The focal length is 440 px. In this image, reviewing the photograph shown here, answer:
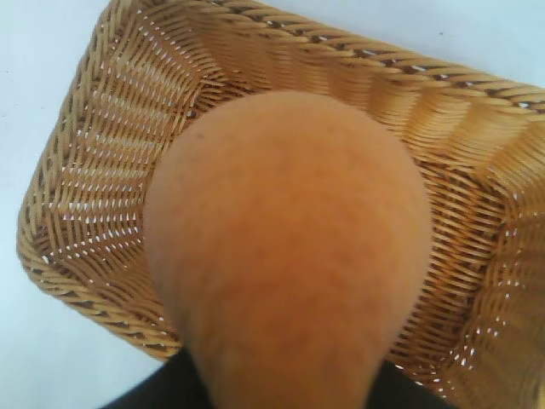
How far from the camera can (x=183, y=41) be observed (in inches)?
10.64

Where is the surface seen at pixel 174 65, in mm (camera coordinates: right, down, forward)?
(-65, -85, 286)

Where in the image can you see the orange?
(290, 256)

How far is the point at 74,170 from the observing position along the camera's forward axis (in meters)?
0.261

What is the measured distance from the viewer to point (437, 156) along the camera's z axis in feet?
0.873

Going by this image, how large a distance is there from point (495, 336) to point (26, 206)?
276 mm

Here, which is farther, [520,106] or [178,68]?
[178,68]

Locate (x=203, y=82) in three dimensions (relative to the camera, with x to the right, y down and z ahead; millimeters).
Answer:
(-51, -79, 307)

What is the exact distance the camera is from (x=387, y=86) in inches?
8.68

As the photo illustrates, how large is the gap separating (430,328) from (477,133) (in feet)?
0.394

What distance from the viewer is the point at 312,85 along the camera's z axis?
10.13 inches

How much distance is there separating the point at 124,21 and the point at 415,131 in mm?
177

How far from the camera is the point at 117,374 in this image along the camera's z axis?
12.92 inches

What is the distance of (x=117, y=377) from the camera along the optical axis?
0.328 m

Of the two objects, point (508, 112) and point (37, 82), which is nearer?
point (508, 112)

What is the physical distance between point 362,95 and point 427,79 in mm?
43

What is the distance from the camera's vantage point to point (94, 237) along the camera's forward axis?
28.2cm
